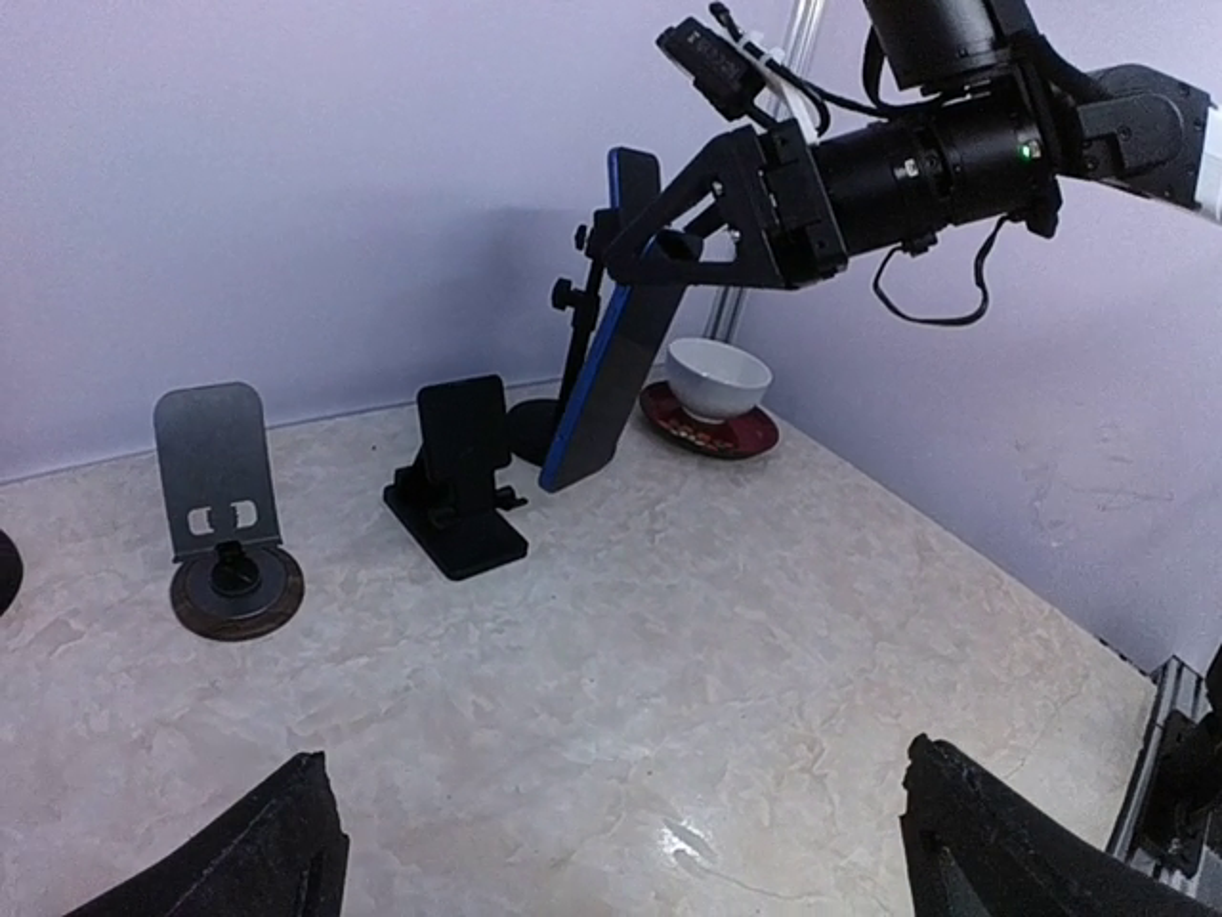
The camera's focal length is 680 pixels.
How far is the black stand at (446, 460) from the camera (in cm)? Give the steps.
True size ~ 13.6 cm
Edges: (433, 386), (468, 577)
Size in pixels = sqrt((468 - 433)**2 + (577 - 386)**2) = 194 px
Distance = focal length * true size / size in pixels = 680 * 13.6 / 194 = 47.7 cm
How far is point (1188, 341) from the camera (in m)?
0.493
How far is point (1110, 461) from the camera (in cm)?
58.2
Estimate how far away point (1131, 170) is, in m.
0.214
